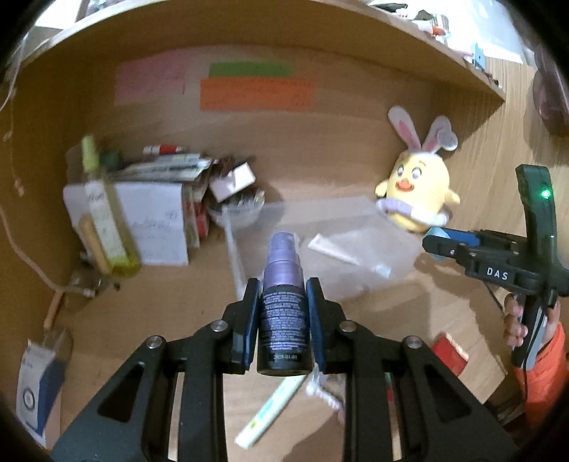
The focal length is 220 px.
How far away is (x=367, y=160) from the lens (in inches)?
17.99

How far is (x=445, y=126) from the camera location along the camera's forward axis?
1.151 ft

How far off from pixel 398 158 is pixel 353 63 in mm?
235

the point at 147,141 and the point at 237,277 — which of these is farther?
the point at 147,141

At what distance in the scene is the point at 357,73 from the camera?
1.111 ft

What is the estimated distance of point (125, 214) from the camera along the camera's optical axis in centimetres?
25.3

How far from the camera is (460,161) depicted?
348mm

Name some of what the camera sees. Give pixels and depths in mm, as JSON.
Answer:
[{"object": "red packet", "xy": [450, 352], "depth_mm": 172}, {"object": "white-green tube", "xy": [270, 412], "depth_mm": 144}, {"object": "green bottle", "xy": [107, 213], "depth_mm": 218}, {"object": "purple pump bottle", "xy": [283, 320], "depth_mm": 92}]

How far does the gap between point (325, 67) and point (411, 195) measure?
0.990 feet

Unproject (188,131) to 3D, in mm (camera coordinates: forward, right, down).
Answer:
(344, -176, -182)

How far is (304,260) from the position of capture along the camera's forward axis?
0.342 meters

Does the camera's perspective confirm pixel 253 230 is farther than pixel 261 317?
Yes

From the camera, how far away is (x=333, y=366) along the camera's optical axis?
65 mm

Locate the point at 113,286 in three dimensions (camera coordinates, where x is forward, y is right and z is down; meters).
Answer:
(0.249, -0.259, 0.086)

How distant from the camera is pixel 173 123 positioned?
1.077 feet

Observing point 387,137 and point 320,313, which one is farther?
point 387,137

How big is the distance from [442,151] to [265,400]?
1.882ft

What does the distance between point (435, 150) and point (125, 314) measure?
2.066 ft
